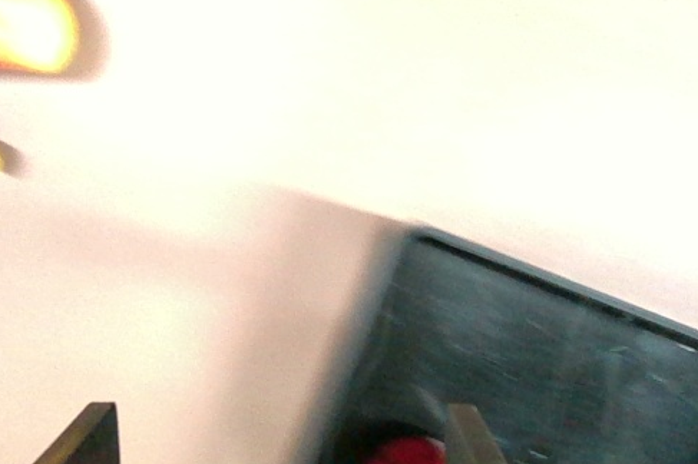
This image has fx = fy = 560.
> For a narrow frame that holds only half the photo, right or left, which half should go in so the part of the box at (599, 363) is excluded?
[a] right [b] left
[b]
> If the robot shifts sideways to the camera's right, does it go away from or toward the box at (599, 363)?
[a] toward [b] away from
[a]
